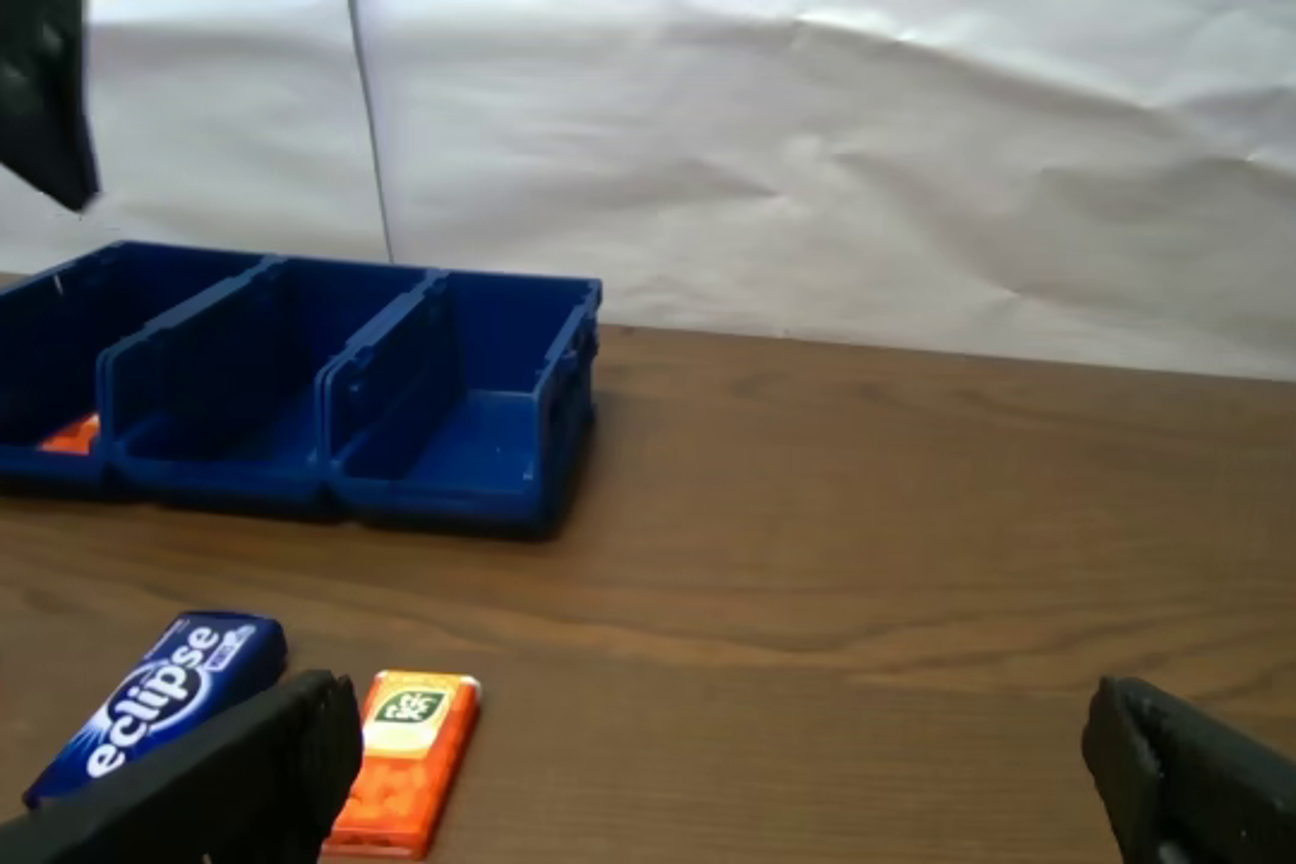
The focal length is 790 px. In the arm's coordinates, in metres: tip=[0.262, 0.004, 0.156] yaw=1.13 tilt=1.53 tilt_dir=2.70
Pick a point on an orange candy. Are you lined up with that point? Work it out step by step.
Orange candy: at (404, 726)
Where the gripper would land if it went straight down: below the image
Offset right in the image: about -0.102 m
Offset up in the image: about 0.103 m
Image right, in the arm's axes = (cos(yaw), sin(yaw)) = (cos(1.13), sin(1.13)) = (0.427, 0.904)
Image up, in the arm's axes = (-sin(yaw), cos(yaw)) = (-0.904, 0.427)
Move = offset right * image right + offset up * image up = -0.102 * (0.427, 0.904) + 0.103 * (-0.904, 0.427) = (-0.137, -0.048) m
Target = tip + move = (0.262, 0.004) + (-0.137, -0.048) = (0.125, -0.044) m
Distance to move = sqrt((-0.137)^2 + (-0.048)^2) = 0.145 m
Lined up (within 0.02 m)? 0.145 >= 0.02, so no
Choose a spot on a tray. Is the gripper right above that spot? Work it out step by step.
Tray: at (327, 394)
Where the gripper would land if it went straight down: below the image
Offset right in the image: about -0.176 m
Offset up in the image: about 0.231 m
Image right, in the arm's axes = (cos(yaw), sin(yaw)) = (cos(1.13), sin(1.13)) = (0.427, 0.904)
Image up, in the arm's axes = (-sin(yaw), cos(yaw)) = (-0.904, 0.427)
Move = offset right * image right + offset up * image up = -0.176 * (0.427, 0.904) + 0.231 * (-0.904, 0.427) = (-0.284, -0.060) m
Target = tip + move = (0.262, 0.004) + (-0.284, -0.060) = (-0.022, -0.056) m
Distance to move = sqrt((-0.284)^2 + (-0.060)^2) = 0.290 m
Lined up (within 0.02 m)? 0.290 >= 0.02, so no
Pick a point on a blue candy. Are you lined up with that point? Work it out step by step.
Blue candy: at (162, 697)
Where the gripper would land if it went straight down: below the image
Offset right in the image: about -0.181 m
Offset up in the image: about 0.103 m
Image right, in the arm's axes = (cos(yaw), sin(yaw)) = (cos(1.13), sin(1.13)) = (0.427, 0.904)
Image up, in the arm's axes = (-sin(yaw), cos(yaw)) = (-0.904, 0.427)
Move = offset right * image right + offset up * image up = -0.181 * (0.427, 0.904) + 0.103 * (-0.904, 0.427) = (-0.170, -0.120) m
Target = tip + move = (0.262, 0.004) + (-0.170, -0.120) = (0.092, -0.116) m
Distance to move = sqrt((-0.170)^2 + (-0.120)^2) = 0.208 m
Lined up (within 0.02 m)? 0.208 >= 0.02, so no
